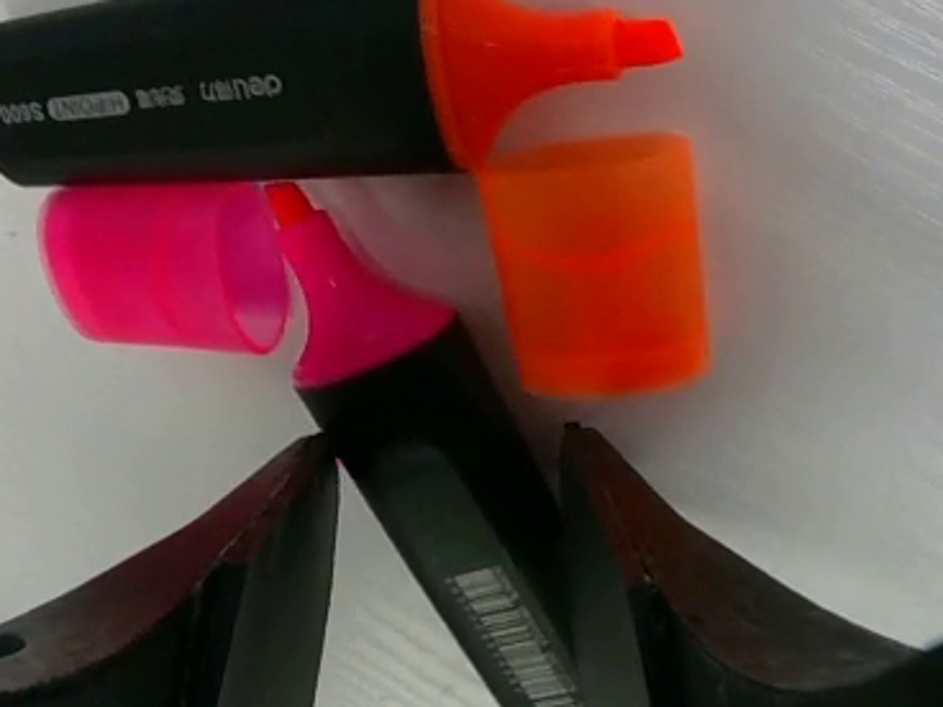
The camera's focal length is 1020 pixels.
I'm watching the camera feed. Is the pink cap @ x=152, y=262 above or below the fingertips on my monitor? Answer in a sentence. In the photo, the pink cap @ x=152, y=262 is above the fingertips.
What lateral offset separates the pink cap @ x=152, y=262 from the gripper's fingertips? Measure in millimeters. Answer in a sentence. The horizontal offset in the image from the tool tip to the pink cap @ x=152, y=262 is 42 mm to the left.
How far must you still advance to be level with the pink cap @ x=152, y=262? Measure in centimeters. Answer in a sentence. Only counting the approach direction, the pink cap @ x=152, y=262 is forward of the fingertip plane by 1.8 cm.
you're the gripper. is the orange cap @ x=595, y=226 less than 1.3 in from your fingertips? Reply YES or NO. NO
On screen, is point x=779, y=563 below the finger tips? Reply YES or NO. YES.
